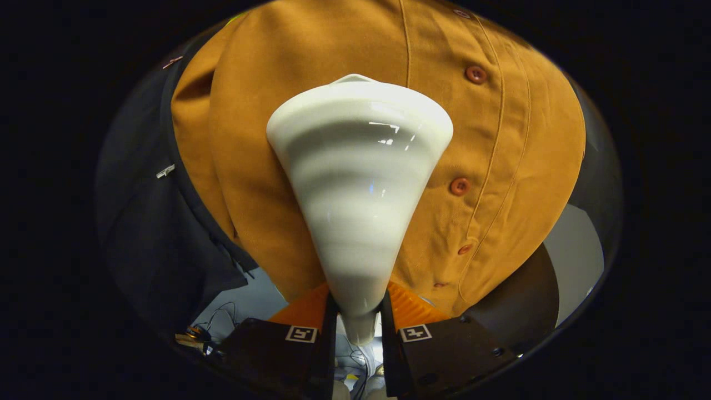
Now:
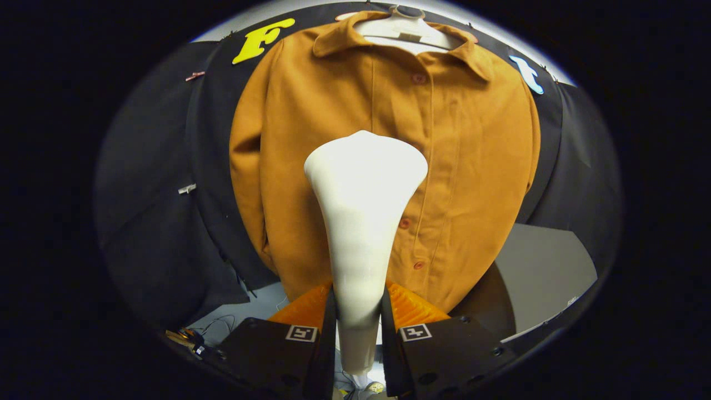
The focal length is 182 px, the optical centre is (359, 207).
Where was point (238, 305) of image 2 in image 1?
[236, 289]
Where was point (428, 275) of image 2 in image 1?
[470, 261]
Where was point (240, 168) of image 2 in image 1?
[183, 120]
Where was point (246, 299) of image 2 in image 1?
[244, 281]
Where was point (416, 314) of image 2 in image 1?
on the gripper
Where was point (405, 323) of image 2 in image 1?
on the gripper
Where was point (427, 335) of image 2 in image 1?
on the gripper
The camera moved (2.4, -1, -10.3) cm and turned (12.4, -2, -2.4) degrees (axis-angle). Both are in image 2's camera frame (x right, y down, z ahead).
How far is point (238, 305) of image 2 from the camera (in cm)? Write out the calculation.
In image 1: (236, 289)
Lens distortion: too large to triangulate
Estimated depth ≈ 88.9 cm
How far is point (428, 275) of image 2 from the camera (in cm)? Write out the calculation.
In image 1: (470, 261)
Lens distortion: too large to triangulate
Estimated depth ≈ 24.7 cm
